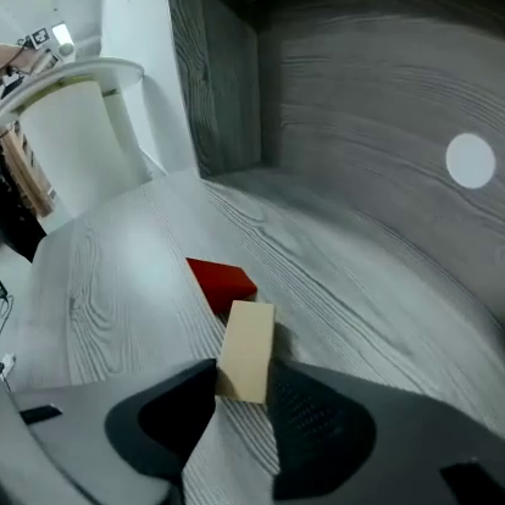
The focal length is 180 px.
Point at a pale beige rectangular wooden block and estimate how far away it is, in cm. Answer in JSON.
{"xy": [244, 356], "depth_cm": 10.2}
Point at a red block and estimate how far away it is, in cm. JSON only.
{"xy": [223, 283], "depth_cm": 12.8}
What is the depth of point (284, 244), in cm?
17.8
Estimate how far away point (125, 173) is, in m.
0.599
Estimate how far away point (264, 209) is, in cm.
21.7
